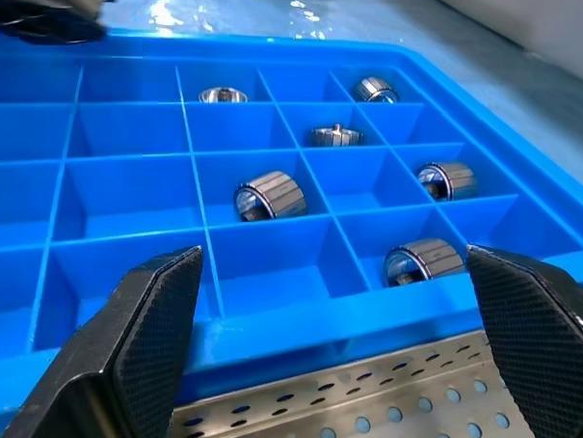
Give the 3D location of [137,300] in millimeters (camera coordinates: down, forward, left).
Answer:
(15, 67, 28)

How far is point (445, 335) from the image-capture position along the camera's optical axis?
0.129 m

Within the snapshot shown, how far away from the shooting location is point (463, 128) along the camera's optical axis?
0.745 feet

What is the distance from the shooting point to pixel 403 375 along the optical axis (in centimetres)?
14.5

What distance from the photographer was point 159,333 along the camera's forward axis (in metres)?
0.071

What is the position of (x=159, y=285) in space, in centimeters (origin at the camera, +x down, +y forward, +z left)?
(1.3, 7.3, 2.5)

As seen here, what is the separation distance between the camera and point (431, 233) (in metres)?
0.181

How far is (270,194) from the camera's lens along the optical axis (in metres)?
0.170

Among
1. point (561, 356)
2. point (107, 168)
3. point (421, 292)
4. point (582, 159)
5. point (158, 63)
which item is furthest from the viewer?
point (582, 159)

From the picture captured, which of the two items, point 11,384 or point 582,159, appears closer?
point 11,384

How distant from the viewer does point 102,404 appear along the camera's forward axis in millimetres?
57

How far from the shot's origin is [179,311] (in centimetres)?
8.1

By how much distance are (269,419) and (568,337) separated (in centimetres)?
10.2

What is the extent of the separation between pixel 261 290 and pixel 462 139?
150 mm

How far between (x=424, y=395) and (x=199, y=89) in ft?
0.712

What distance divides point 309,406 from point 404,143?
7.45 inches

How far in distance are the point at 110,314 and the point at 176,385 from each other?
0.078ft

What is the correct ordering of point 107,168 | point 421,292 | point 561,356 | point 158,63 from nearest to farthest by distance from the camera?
point 561,356 → point 421,292 → point 107,168 → point 158,63

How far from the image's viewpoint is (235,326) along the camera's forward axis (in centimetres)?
10.1

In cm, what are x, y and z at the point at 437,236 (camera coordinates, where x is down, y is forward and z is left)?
(0.9, 17.8, -6.9)

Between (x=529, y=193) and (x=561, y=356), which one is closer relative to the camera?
(x=561, y=356)

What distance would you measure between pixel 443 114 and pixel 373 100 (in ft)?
0.173

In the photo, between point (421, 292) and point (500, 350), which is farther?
point (421, 292)
